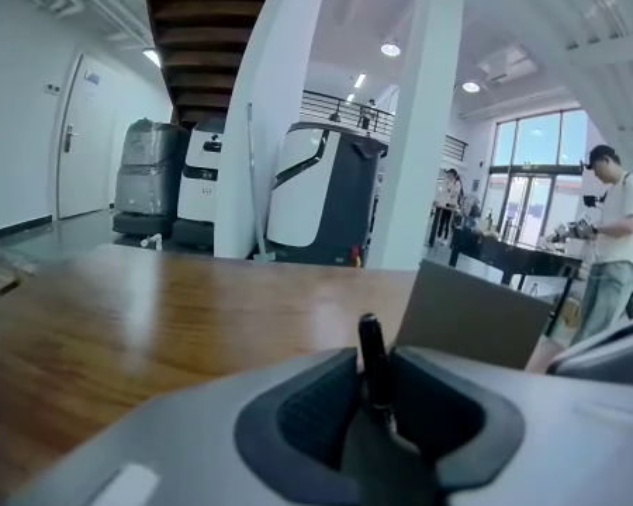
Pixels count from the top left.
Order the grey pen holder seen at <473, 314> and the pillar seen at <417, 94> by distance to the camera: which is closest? The grey pen holder.
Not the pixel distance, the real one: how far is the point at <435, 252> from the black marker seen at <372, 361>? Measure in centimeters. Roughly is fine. 449 cm.
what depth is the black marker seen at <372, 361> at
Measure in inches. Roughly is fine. 4 in.
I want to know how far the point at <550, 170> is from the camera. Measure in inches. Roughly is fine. 128 in.
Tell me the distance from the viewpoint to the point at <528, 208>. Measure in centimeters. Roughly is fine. 411 cm.
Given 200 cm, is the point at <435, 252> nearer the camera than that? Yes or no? No.
